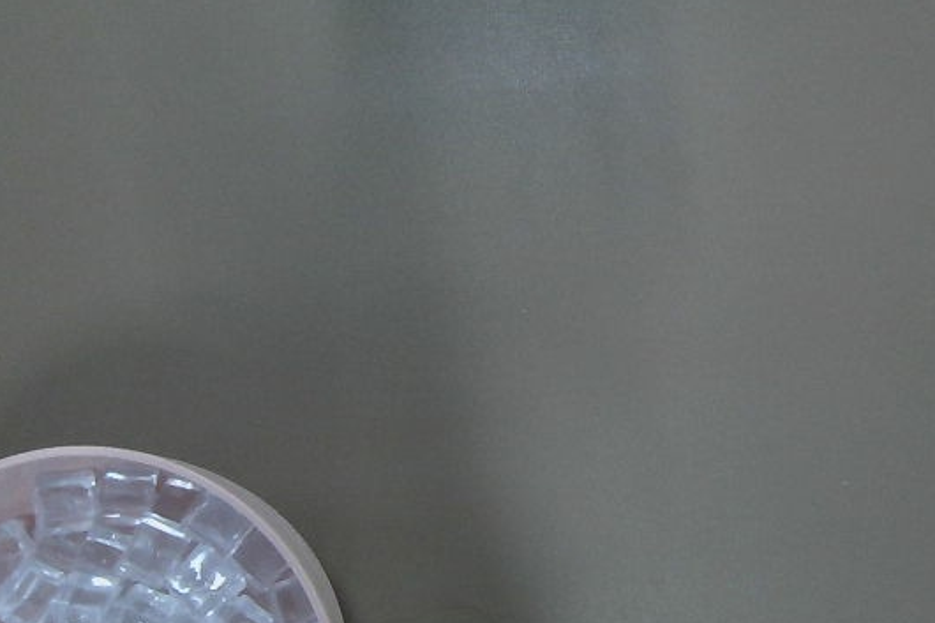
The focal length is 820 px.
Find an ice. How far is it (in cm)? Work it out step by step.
Pixel: (64, 495)
Edges: (35, 505), (96, 499)
Size in the image = sqrt((96 - 35)**2 + (505 - 499)**2) = 61 px
True size ~ 2.7 cm
Depth = focal length * true size / size in the image = 820 * 2.7 / 61 = 36.3 cm
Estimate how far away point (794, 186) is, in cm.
39.2
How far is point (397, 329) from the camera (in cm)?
39.8
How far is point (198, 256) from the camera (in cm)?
40.2
